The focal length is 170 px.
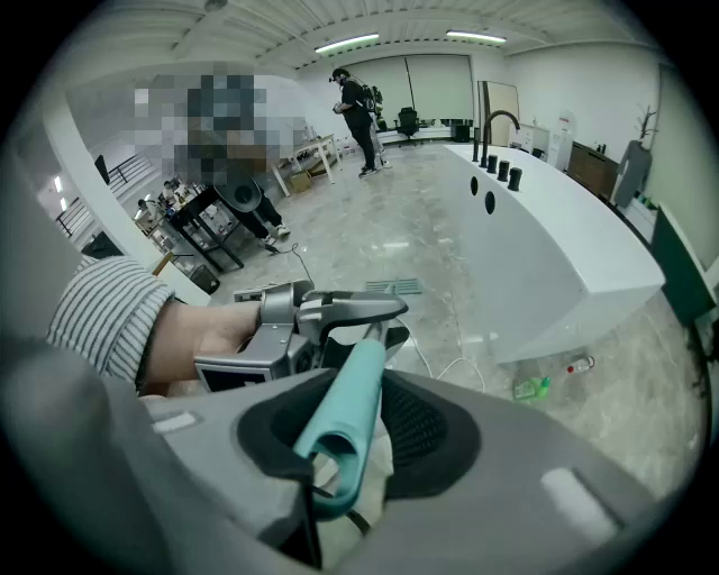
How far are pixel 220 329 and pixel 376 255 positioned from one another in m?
1.185

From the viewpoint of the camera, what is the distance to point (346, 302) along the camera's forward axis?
0.164 meters

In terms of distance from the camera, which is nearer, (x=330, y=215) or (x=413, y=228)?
(x=413, y=228)

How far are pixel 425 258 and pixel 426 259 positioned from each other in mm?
12

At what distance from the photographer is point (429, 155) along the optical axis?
2.802m

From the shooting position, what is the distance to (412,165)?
248.6 cm

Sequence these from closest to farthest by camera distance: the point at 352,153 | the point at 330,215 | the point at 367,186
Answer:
the point at 330,215
the point at 367,186
the point at 352,153

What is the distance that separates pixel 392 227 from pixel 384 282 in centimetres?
62.1

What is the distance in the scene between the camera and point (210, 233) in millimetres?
1260

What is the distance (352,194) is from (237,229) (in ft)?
5.615

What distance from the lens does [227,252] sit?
146.5 cm

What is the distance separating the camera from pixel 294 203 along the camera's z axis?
2.458 metres

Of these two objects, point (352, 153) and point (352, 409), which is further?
point (352, 153)

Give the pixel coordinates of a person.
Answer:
(357, 106)

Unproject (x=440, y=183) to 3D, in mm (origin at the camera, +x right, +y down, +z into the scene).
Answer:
(1003, -1296, 1829)

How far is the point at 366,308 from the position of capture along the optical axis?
161 mm

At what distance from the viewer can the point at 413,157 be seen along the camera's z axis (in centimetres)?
281.6

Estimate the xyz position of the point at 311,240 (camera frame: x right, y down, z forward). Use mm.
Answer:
(-486, -448, 1602)
